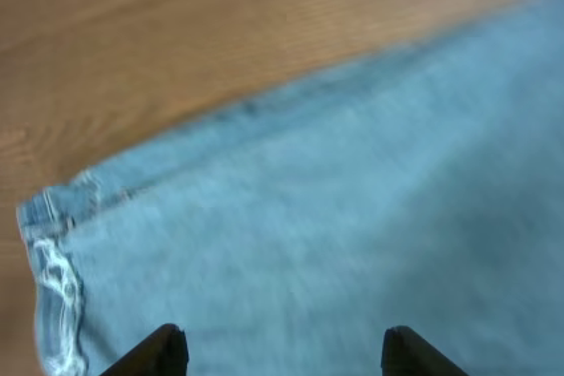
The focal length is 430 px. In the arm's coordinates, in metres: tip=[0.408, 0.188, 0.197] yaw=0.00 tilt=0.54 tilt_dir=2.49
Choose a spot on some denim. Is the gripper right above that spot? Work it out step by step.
Denim: pixel (450, 190)
Spot straight below the gripper: (419, 211)
Error right in the image ≈ 0.018 m
Error up in the image ≈ 0.015 m
Image right, in the arm's axes = (cos(yaw), sin(yaw)) = (cos(0.00), sin(0.00)) = (1.000, 0.000)
Image up, in the arm's axes = (-sin(yaw), cos(yaw)) = (0.000, 1.000)
Move = error right × image right + error up × image up = 0.018 × (1.000, 0.000) + 0.015 × (0.000, 1.000) = (0.018, 0.015) m
Target = tip + move = (0.408, 0.188) + (0.018, 0.015) = (0.426, 0.203) m
Distance to move = √(0.018² + 0.015²) = 0.023 m
Lined up (within 0.02 m)? 0.023 ≥ 0.02, so no
